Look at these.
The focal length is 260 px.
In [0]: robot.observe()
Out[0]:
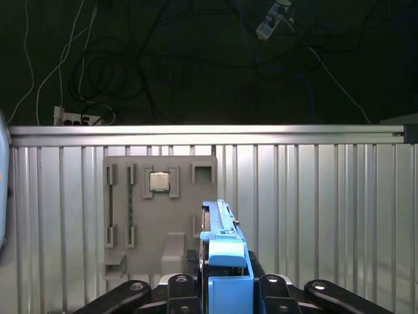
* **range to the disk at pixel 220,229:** 6 inches.
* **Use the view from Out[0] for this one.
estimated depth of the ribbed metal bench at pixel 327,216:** 20 inches.
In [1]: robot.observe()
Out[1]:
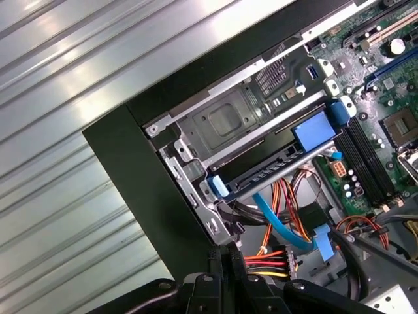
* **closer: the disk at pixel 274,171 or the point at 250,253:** The disk at pixel 274,171.
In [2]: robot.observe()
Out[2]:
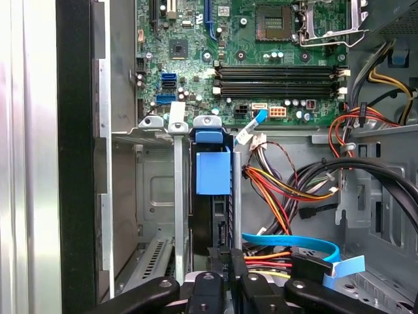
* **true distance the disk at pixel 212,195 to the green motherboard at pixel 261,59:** 8 inches.
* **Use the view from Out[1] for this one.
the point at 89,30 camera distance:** 13 inches.
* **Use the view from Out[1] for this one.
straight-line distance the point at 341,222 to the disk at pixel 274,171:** 7 inches.
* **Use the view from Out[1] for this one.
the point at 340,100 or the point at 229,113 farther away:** The point at 229,113.
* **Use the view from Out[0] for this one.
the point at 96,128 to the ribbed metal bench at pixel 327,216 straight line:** 18 inches.
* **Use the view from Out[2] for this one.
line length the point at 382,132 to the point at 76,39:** 10 inches.
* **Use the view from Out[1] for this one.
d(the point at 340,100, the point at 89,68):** 12 inches.
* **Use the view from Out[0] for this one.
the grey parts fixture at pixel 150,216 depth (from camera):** 18 inches.
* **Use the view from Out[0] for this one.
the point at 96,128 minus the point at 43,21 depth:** -31 inches.
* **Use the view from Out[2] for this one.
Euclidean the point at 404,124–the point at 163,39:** 11 inches.
